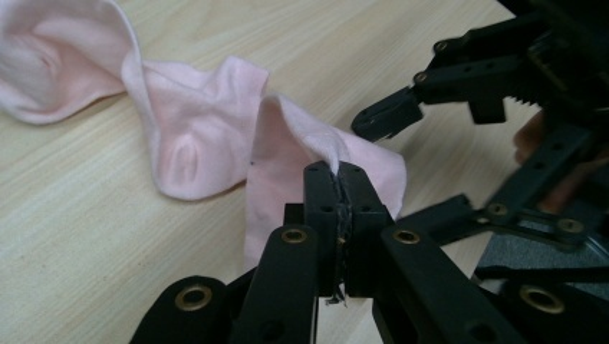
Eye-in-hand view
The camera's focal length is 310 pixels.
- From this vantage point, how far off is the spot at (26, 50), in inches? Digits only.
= 5.7
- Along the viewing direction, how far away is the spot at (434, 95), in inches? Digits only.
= 6.8
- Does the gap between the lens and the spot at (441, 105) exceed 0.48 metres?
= no
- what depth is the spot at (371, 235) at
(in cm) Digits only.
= 7.8
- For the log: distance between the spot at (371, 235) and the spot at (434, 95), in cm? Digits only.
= 12.5
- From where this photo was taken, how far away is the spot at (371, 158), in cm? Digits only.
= 14.7
